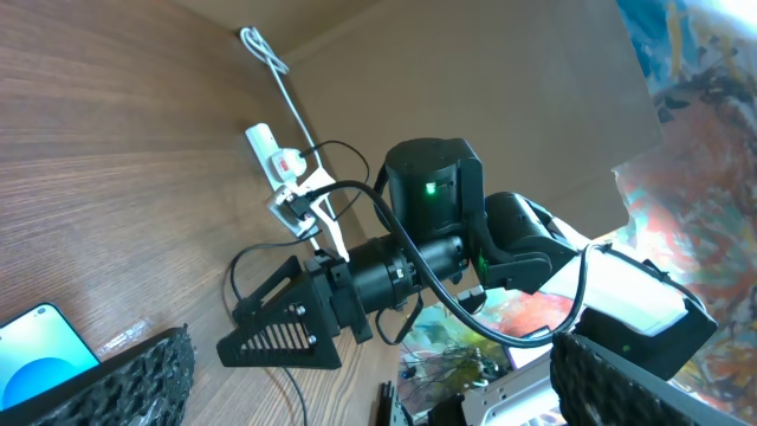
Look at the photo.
Lateral offset, tool tip to the phone @ [45, 354]? Don't use digits. Left one hundred ninety-five millimetres
which way in the cam pic up or down so the jaws face the phone @ [45, 354] Down
